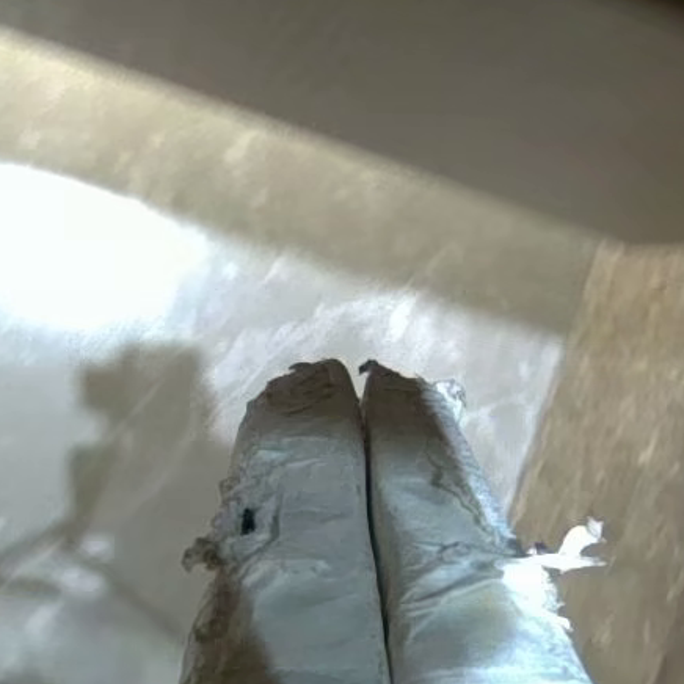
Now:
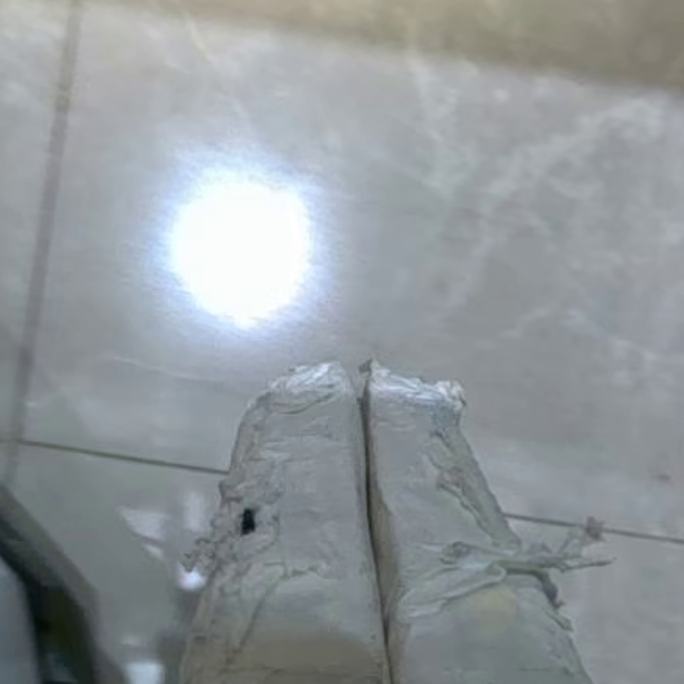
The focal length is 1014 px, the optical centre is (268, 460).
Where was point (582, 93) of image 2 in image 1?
[323, 280]
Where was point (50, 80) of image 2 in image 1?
out of view
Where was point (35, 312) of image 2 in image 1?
out of view
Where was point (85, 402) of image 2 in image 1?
out of view
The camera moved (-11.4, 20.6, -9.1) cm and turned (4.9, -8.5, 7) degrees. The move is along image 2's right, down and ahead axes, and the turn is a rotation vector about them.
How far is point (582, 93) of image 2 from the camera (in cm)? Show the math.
Same point in image 1: (323, 280)
Lens distortion: small
With the camera's turn undone = (323, 280) rotated by (-4.9, 8.5, -7) degrees = (457, 351)
Shift in y = 351 - 93 = 258 px
Pixels from centre = 351 - 460 = -109 px
Depth = (focal length * move down - pixels from centre * move ahead) / shift = (1014 * 20.6 - (-109) * (-9.1)) / 258 = (20888.4 - 991.9) / 258 = 19896.5 / 258 = 77.1 cm
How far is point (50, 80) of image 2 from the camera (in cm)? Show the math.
Same point in image 1: out of view, so can't triangulate
Depth by eye ≈ 75.9 cm
